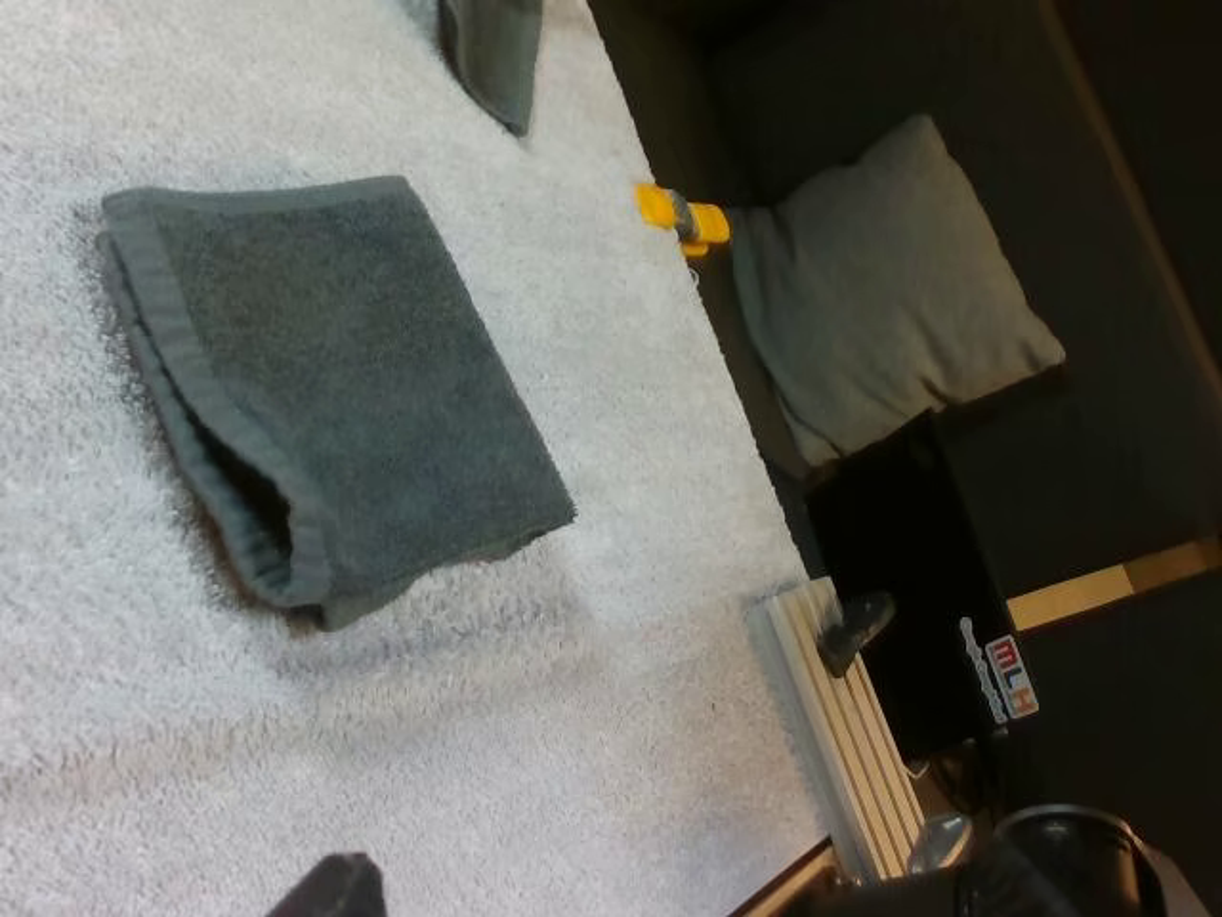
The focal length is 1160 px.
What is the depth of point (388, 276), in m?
0.453
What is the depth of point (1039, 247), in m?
1.100
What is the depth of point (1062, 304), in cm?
109.8
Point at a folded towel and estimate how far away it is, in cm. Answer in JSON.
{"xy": [335, 383], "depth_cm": 41.1}
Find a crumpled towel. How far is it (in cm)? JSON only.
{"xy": [487, 58], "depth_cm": 56.6}
